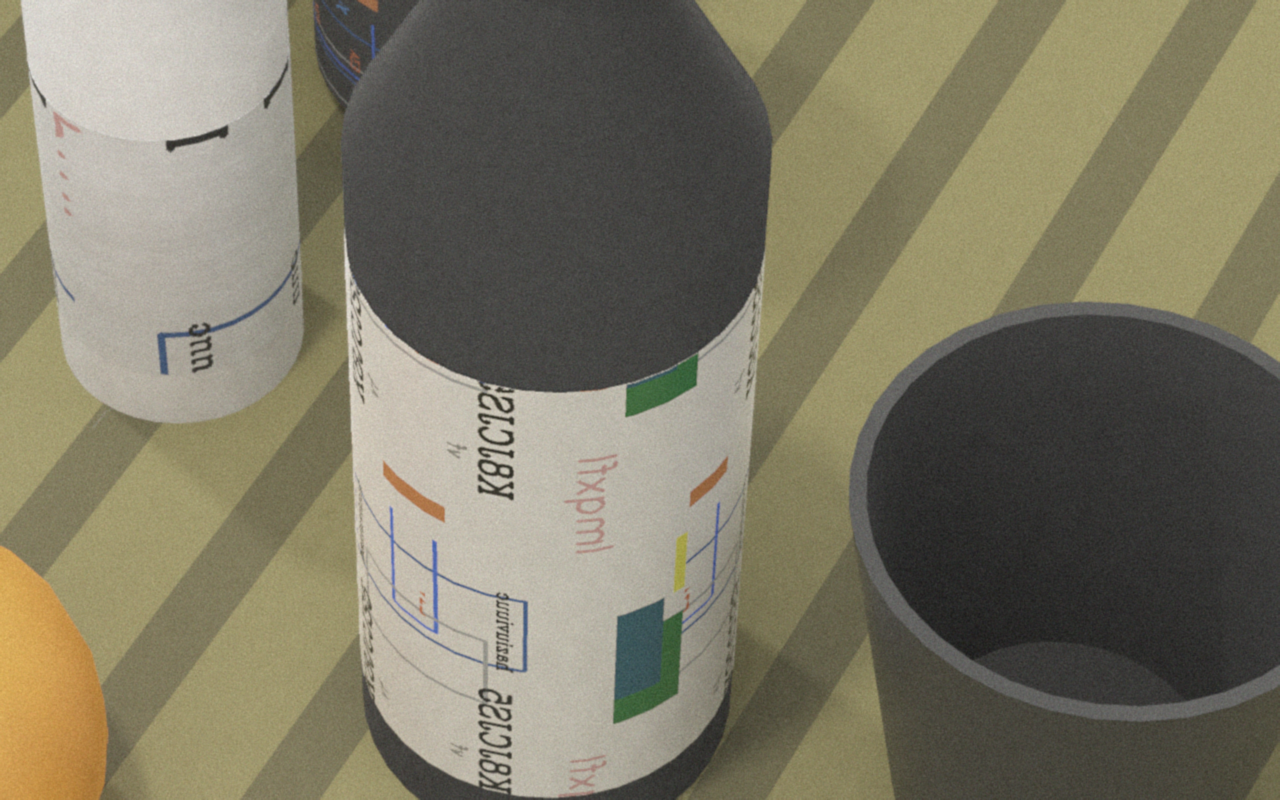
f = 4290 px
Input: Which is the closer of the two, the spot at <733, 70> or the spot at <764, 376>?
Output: the spot at <733, 70>
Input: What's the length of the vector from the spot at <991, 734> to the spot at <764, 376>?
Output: 151 millimeters
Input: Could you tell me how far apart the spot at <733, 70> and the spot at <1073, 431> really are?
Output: 128 millimeters
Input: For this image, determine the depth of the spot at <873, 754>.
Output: 796 millimeters
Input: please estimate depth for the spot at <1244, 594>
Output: 775 millimeters
